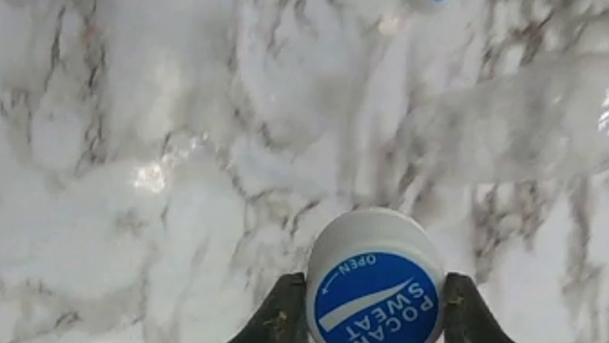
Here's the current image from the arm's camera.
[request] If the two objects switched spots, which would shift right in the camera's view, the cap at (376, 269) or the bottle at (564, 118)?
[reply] The cap
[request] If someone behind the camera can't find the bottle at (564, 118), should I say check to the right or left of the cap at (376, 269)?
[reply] Right
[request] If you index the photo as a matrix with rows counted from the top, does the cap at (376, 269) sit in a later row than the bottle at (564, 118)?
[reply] Yes
